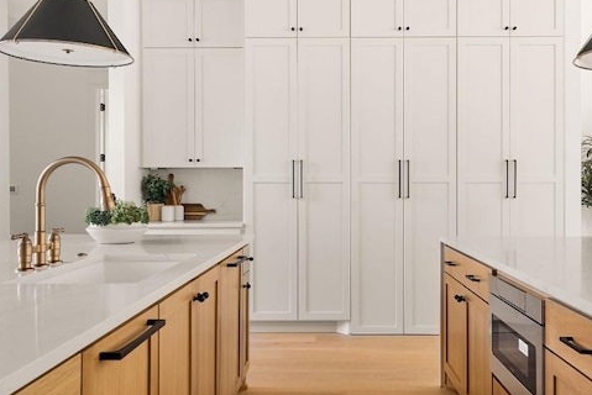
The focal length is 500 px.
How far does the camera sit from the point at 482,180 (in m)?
3.96

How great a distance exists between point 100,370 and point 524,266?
1.32 metres

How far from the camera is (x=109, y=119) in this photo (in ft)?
13.9

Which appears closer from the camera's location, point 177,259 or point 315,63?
point 177,259

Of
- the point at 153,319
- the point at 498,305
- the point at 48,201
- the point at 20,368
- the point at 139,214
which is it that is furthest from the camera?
the point at 48,201

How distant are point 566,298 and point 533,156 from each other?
3014mm

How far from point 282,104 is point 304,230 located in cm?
103

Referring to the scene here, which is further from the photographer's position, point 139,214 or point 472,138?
point 472,138

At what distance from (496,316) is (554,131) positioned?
264 cm

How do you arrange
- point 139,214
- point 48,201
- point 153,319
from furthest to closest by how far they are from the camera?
point 48,201 → point 139,214 → point 153,319

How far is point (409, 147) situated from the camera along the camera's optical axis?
3.98 m

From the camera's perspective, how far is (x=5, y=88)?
5066 mm

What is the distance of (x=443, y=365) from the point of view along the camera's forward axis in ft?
9.25

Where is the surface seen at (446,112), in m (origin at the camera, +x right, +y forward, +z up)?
(1.21, 3.96, 0.68)

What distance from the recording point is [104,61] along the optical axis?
2.30m

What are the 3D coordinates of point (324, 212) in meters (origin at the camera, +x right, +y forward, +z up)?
(0.23, 4.04, -0.12)

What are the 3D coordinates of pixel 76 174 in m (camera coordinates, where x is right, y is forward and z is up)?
(-2.76, 6.57, 0.29)

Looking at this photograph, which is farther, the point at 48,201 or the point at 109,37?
the point at 48,201

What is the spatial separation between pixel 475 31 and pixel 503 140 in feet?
2.94

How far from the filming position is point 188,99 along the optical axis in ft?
14.6

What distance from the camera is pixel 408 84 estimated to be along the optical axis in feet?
13.0

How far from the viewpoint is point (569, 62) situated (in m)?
3.88

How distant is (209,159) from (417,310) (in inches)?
85.5
